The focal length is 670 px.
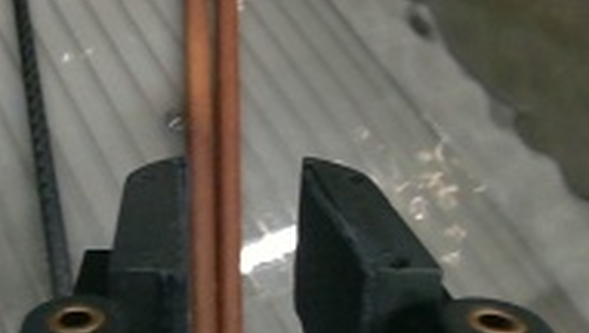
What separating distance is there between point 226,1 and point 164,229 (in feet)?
0.51

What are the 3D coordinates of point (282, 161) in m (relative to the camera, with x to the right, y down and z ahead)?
(-0.005, -0.001, 0.203)

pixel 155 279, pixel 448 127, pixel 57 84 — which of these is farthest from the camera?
pixel 448 127

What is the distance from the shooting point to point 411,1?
0.704ft

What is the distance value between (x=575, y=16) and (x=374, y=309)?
0.12 meters

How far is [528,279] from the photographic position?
0.20 meters

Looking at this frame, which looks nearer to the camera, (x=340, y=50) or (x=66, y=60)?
(x=66, y=60)

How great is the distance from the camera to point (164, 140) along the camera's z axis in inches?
7.77

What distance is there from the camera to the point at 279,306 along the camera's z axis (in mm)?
179

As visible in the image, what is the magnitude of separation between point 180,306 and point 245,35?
161 mm

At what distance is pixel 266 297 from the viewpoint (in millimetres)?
180

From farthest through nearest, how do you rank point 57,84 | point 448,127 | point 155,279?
1. point 448,127
2. point 57,84
3. point 155,279

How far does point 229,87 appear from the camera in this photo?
0.21 metres

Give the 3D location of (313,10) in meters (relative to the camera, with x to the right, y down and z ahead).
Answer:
(0.005, -0.055, 0.240)

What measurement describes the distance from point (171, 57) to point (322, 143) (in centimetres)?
5.6

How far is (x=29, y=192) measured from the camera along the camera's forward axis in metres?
0.18

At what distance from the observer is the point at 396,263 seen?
0.265 ft

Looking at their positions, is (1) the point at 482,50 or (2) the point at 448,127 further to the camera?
(2) the point at 448,127

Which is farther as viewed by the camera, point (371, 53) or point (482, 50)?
point (371, 53)

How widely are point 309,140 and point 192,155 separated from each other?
0.127 ft

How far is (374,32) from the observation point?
23.4 centimetres

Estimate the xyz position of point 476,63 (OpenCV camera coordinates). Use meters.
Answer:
(0.051, -0.030, 0.202)

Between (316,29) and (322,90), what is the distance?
27 mm
